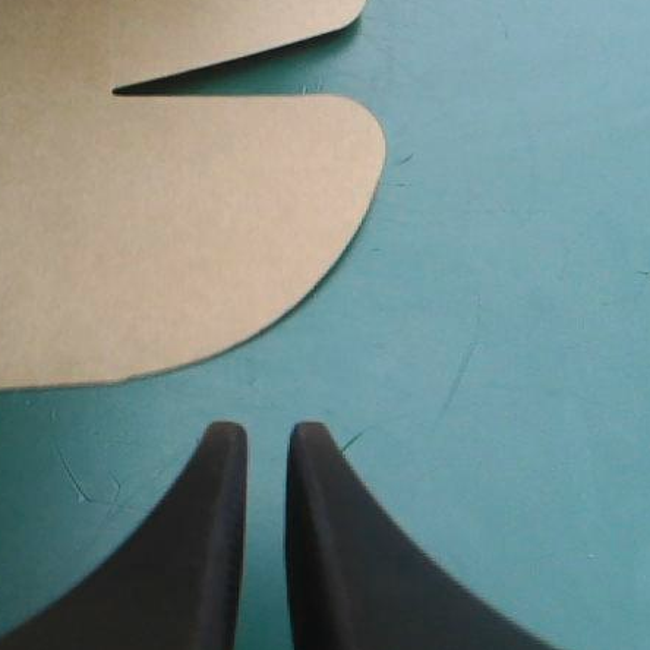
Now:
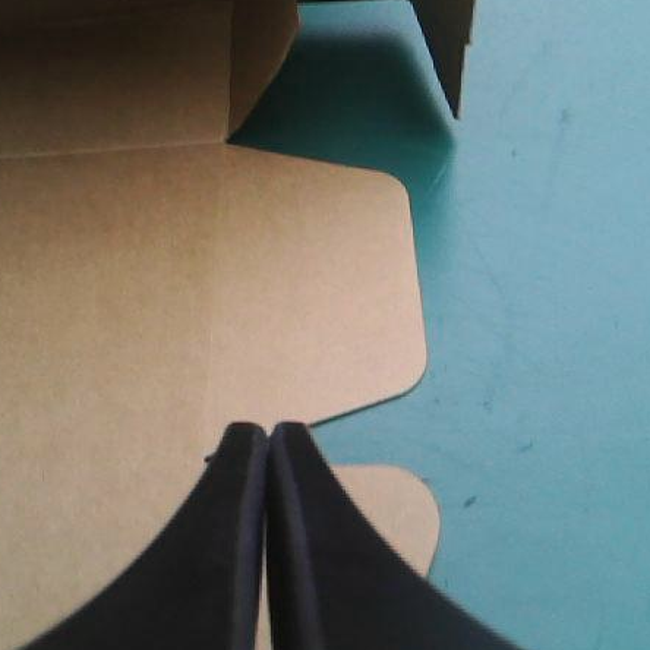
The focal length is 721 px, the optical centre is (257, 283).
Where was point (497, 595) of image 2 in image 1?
[370, 310]
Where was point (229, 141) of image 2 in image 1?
out of view
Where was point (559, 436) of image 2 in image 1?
[443, 149]
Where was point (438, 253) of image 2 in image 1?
out of view
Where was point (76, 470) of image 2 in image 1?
out of view
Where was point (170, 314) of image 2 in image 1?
out of view
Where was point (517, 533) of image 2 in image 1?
[394, 248]
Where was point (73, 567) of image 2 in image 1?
out of view
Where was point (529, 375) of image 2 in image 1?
[412, 87]
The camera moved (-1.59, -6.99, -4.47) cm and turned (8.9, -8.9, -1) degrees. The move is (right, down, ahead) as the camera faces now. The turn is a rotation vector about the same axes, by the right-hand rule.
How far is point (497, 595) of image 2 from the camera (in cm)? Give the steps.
Same point in image 1: (370, 310)
Lens distortion: small
With the camera's turn undone = (370, 310) rotated by (-8.9, 8.9, 1) degrees = (491, 430)
Parallax in y = 430 − 595 = -165 px
Pixels from centre = 430 − 283 = 147 px
Depth = (focal length × move down − pixels from centre × move ahead) ÷ parallax = (721 × (-6.99) − 147 × (-4.47)) ÷ (-165) = (-5039.79 − (-657.09)) ÷ (-165) = -4382.7 ÷ (-165) = 26.6 cm
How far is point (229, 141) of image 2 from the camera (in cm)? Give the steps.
Same point in image 1: out of view, so can't triangulate
Depth by eye ≈ 39.8 cm
